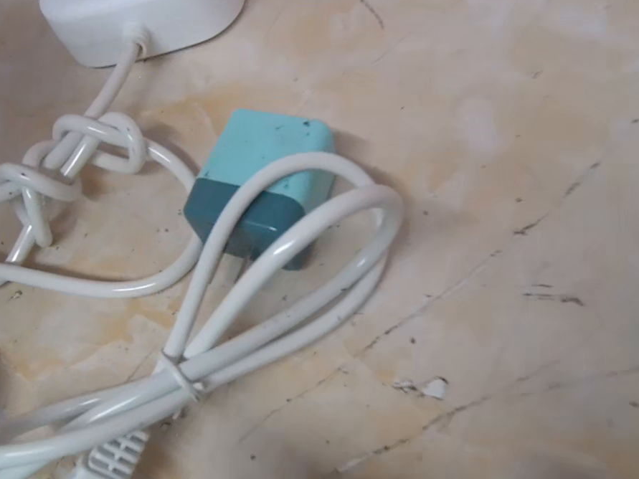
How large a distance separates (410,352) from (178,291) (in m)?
0.086

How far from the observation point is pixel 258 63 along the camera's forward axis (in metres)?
0.224

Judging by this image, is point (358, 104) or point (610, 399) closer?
point (610, 399)

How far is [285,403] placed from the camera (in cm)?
15.1

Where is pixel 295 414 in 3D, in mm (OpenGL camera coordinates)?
(-8, -52, -149)

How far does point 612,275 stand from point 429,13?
125 mm

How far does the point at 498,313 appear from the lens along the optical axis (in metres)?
0.154

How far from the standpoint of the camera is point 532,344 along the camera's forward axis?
14.8 centimetres

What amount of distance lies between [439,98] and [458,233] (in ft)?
0.183

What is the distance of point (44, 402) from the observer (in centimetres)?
16.5

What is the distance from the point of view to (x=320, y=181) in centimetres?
16.7

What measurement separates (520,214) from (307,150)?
0.073m

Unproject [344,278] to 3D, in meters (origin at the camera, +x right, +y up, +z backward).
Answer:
(0.008, -0.012, -0.158)

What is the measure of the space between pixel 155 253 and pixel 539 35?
0.551 feet

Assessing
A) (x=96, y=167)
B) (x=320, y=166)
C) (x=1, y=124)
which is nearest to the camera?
(x=320, y=166)

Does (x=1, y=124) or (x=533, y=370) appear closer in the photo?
(x=533, y=370)

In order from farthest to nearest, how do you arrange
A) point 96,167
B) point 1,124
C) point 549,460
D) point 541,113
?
1. point 1,124
2. point 96,167
3. point 541,113
4. point 549,460

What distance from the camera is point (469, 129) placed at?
7.38 inches

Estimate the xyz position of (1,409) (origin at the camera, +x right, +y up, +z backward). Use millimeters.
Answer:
(-121, -60, -166)

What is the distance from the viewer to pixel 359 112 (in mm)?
201

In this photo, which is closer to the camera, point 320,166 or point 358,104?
point 320,166

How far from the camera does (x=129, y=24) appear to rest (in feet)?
0.719
